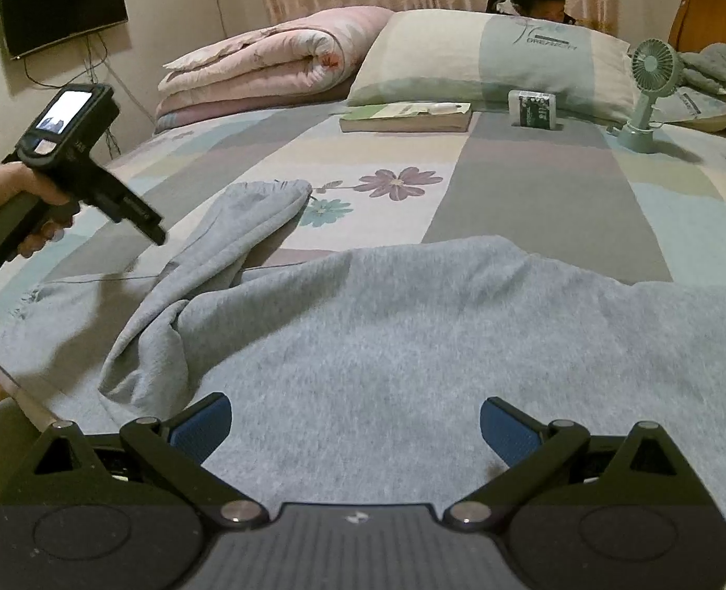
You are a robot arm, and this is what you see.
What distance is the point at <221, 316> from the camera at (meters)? 0.263
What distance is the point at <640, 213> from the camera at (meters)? 0.354
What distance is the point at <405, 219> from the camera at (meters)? 0.409
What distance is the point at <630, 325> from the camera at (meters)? 0.227
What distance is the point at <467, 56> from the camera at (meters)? 0.703
